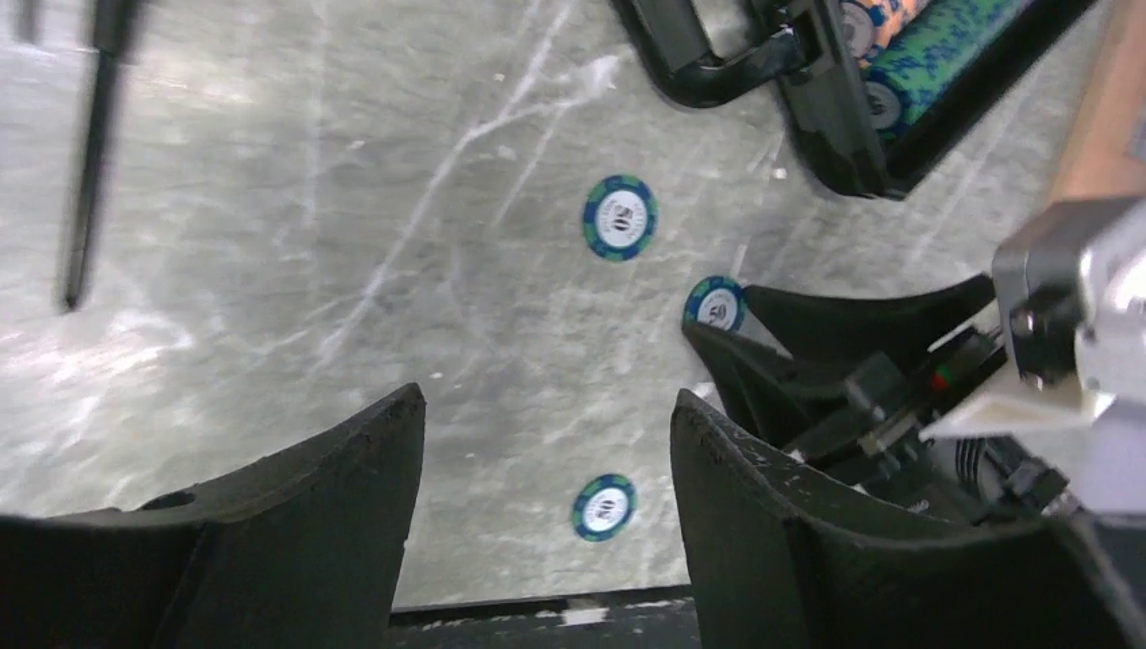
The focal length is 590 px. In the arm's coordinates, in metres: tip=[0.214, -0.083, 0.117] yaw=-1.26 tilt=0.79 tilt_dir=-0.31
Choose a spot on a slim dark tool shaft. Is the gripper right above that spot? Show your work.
Slim dark tool shaft: pixel (84, 176)
Going straight down, the gripper lands at: (423, 307)
Offset right in the picture ≈ -0.104 m
Offset up in the picture ≈ 0.053 m
Picture right, in the arm's axes = (cos(yaw), sin(yaw)) = (cos(-1.26), sin(-1.26)) = (0.306, -0.952)
Picture up, in the arm's axes = (-sin(yaw), cos(yaw)) = (0.952, 0.306)
Move = offset right · picture right + offset up · picture up = -0.104 · (0.306, -0.952) + 0.053 · (0.952, 0.306) = (0.019, 0.115) m
Goal = tip + move = (0.214, -0.083) + (0.019, 0.115) = (0.233, 0.032) m
Distance to move = √(0.019² + 0.115²) = 0.117 m
Lined up (within 0.02 m)? 0.117 ≥ 0.02, so no
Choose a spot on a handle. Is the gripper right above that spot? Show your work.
Handle: pixel (710, 88)
Going straight down, the gripper lands at: (423, 307)
Offset right in the picture ≈ 0.123 m
Offset up in the picture ≈ 0.090 m
Picture right, in the arm's axes = (cos(yaw), sin(yaw)) = (cos(-1.26), sin(-1.26)) = (0.306, -0.952)
Picture up, in the arm's axes = (-sin(yaw), cos(yaw)) = (0.952, 0.306)
Move = offset right · picture right + offset up · picture up = 0.123 · (0.306, -0.952) + 0.090 · (0.952, 0.306) = (0.123, -0.090) m
Goal = tip + move = (0.214, -0.083) + (0.123, -0.090) = (0.337, -0.173) m
Distance to move = √(0.123² + (-0.090)²) = 0.152 m
Lined up (within 0.02 m)? 0.152 ≥ 0.02, so no
